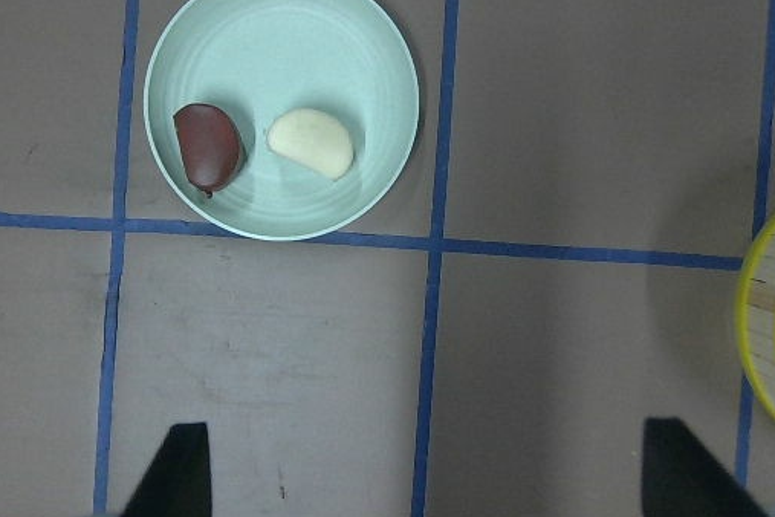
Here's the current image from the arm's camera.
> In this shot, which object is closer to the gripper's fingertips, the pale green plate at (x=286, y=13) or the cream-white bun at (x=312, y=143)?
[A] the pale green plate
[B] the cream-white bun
B
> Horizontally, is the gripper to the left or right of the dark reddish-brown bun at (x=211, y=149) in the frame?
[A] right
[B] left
A
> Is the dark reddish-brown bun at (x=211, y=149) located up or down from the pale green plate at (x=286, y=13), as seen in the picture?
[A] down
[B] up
A
